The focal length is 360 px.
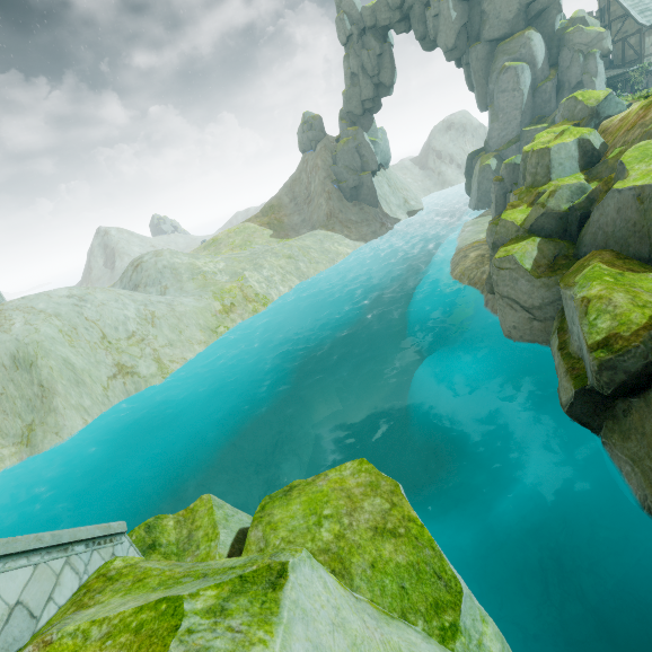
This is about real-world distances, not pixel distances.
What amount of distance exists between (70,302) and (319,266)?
81.4 ft

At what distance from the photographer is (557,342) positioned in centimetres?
1365

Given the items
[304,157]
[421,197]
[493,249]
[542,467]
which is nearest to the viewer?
[542,467]

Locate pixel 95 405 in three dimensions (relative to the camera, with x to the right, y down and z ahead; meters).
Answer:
(-15.84, 5.44, 24.38)

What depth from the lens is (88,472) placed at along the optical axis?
22.1m

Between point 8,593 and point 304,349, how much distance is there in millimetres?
29766

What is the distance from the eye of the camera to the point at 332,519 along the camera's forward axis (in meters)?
6.13

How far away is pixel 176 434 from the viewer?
23.7m

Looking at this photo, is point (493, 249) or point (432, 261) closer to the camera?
point (493, 249)

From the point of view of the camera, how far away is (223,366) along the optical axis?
94.3ft

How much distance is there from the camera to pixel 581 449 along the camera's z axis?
12597 mm

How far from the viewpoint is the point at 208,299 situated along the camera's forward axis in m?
34.0

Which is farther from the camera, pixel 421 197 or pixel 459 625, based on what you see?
pixel 421 197

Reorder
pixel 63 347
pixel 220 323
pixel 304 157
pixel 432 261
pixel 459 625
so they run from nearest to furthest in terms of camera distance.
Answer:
pixel 459 625 → pixel 63 347 → pixel 220 323 → pixel 432 261 → pixel 304 157

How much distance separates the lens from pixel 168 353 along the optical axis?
28.6 m

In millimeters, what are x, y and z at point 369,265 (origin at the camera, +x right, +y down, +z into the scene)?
(5210, -7370, 44033)

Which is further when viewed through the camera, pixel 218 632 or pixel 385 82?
pixel 385 82

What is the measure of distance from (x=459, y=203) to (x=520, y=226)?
5967 cm

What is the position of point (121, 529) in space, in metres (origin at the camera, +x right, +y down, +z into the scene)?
(-3.45, 3.42, 6.02)

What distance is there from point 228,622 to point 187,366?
2674 cm

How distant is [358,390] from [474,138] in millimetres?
69855

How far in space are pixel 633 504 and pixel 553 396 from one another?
5.71 meters

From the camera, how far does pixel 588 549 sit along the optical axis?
1046cm
